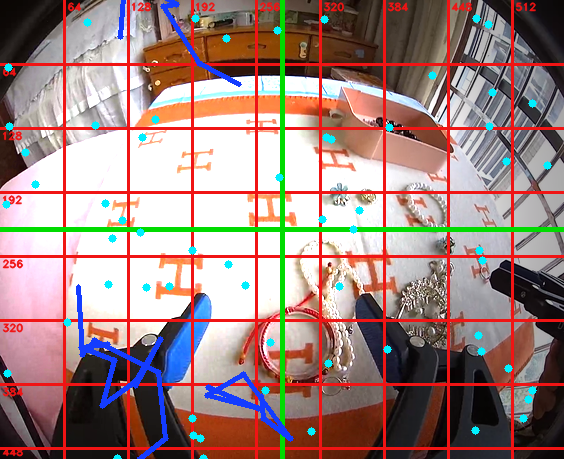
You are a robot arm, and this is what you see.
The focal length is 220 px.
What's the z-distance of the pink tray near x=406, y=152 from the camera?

In camera coordinates, the pink tray near x=406, y=152 has a depth of 24.1 cm.

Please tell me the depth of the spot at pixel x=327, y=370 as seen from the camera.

The estimated depth of the spot at pixel x=327, y=370 from the camera is 14.2 cm.

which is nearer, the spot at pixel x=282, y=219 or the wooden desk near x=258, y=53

The nearer to the camera, of the spot at pixel x=282, y=219 and the wooden desk near x=258, y=53, is the spot at pixel x=282, y=219.

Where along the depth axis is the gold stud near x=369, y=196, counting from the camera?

The distance between the lens and the gold stud near x=369, y=196 is 22.2 cm.

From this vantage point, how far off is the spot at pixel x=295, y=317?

The scene depth at the spot at pixel x=295, y=317 is 16.5 cm.

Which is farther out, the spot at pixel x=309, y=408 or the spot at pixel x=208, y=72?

Of the spot at pixel x=309, y=408 and the spot at pixel x=208, y=72, the camera is farther from the spot at pixel x=208, y=72.

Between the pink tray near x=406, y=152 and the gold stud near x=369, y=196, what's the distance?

The direct distance between the pink tray near x=406, y=152 and the gold stud near x=369, y=196 works out to 10.2 cm.

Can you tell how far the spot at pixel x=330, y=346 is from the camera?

The spot at pixel x=330, y=346 lies at roughly 15.3 cm from the camera.

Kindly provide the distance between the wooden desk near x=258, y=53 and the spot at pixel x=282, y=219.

A straight line from the wooden desk near x=258, y=53 to the spot at pixel x=282, y=219 would be 104.1 cm long.

